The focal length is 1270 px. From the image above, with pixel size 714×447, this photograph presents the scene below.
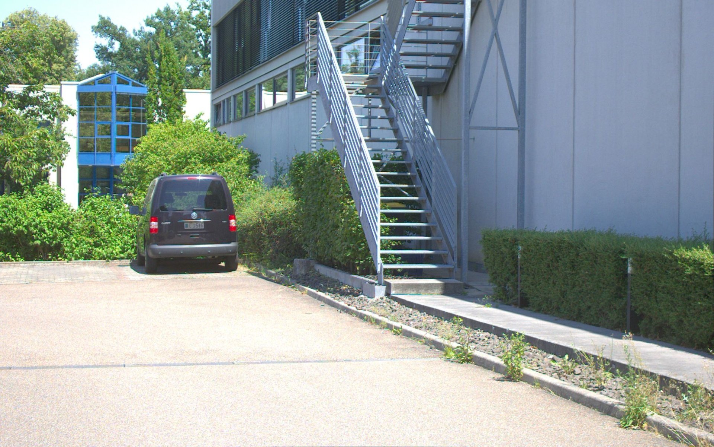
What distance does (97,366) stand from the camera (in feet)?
38.4

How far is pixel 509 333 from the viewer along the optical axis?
12.6 m

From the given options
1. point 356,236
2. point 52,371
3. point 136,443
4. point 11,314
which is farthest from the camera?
point 356,236

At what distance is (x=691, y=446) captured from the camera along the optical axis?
7.80m

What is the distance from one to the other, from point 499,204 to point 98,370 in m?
9.50

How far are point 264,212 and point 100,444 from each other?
17.7 m

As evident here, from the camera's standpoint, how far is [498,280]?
1846cm

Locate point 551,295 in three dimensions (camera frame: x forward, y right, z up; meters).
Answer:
(14.32, 2.21, -0.85)

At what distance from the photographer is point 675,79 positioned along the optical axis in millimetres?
14058

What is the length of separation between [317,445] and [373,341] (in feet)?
19.0

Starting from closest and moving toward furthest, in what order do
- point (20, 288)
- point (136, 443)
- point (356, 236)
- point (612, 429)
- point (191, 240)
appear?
point (136, 443)
point (612, 429)
point (356, 236)
point (20, 288)
point (191, 240)

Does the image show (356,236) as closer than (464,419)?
No

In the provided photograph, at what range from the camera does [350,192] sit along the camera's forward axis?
1921cm

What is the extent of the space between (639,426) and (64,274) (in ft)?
55.4

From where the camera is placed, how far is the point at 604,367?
9722mm

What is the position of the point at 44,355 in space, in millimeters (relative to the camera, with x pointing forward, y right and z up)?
(12475, -3036, -1324)

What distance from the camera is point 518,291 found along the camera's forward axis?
1567cm

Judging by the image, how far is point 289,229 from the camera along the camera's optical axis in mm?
23531

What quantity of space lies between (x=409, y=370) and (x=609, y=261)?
2.55m

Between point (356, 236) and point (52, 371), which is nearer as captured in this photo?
point (52, 371)

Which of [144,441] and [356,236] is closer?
[144,441]

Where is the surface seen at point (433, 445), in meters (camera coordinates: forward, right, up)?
(8.00, 0.50, -1.41)

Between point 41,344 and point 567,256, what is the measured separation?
572 centimetres
